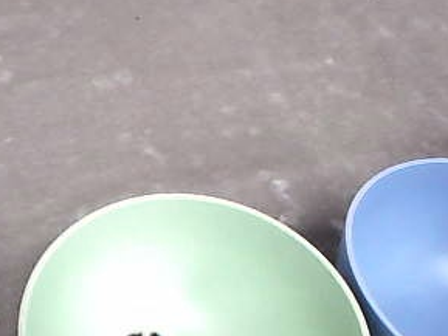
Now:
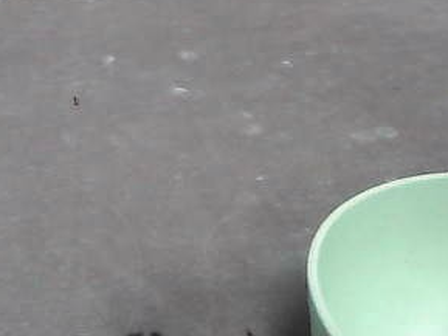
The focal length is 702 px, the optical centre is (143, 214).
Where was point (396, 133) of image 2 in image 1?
[131, 78]
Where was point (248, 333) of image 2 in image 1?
out of view
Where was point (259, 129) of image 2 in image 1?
[9, 76]
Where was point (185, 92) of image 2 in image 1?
out of view
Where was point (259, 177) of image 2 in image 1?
[7, 139]
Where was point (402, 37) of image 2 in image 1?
out of view
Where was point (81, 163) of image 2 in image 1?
out of view
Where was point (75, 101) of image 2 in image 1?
out of view
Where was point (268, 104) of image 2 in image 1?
[18, 41]
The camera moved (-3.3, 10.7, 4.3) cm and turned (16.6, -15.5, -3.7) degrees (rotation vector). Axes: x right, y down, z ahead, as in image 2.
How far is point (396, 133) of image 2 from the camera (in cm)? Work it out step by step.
In image 1: (131, 78)
Lens distortion: small
Without the rotation = (131, 78) rotated by (-16.6, 15.5, 3.7) degrees = (327, 289)
Shift in y = 289 − 133 = 156 px
Pixels from centre = 289 − 214 = 75 px
Depth = (focal length × move down − pixels from centre × move ahead) ÷ shift = (702 × 10.7 − 75 × 4.3) ÷ 156 = (7511.4 − 322.5) ÷ 156 = 7188.9 ÷ 156 = 46.1 cm
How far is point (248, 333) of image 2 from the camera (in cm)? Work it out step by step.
In image 1: out of view, so can't triangulate
Depth ≈ 30.9 cm
